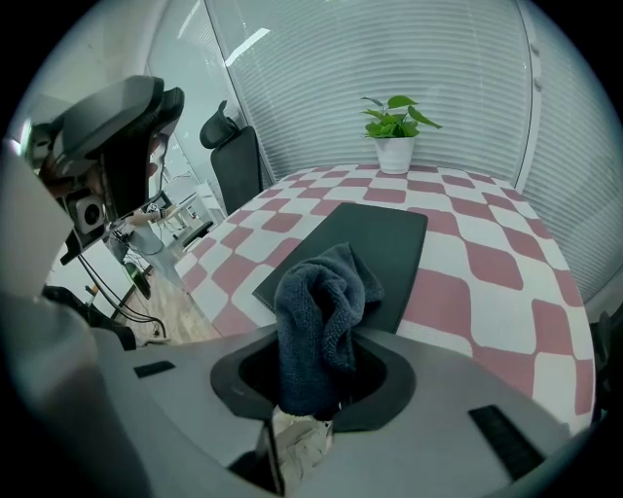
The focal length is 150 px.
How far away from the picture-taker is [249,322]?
0.151 m

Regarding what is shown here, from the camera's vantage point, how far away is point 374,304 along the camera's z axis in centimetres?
12.2

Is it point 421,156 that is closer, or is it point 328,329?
point 328,329

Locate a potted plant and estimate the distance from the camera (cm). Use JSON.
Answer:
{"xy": [395, 135], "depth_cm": 27.6}

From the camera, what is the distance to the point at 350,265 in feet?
0.395

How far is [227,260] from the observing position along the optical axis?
0.827 ft

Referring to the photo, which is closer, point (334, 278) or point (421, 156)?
point (334, 278)

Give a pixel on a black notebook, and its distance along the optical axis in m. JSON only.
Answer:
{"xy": [384, 239], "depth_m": 0.173}

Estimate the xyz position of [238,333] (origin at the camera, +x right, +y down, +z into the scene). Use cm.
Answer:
(-8.4, 9.6, 14.4)

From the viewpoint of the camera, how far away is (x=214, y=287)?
0.207 meters

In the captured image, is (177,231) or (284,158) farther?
(177,231)

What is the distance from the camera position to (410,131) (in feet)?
0.826

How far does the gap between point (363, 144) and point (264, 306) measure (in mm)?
583

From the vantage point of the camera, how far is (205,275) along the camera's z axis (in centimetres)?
23.6

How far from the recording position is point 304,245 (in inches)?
8.10

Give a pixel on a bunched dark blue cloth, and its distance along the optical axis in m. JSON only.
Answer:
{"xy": [320, 312], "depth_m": 0.084}

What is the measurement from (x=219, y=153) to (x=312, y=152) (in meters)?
0.558

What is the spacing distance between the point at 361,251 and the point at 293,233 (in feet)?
0.424

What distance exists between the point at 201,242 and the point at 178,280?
1434mm

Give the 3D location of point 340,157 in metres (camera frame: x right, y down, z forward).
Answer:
(0.111, -0.369, 0.529)
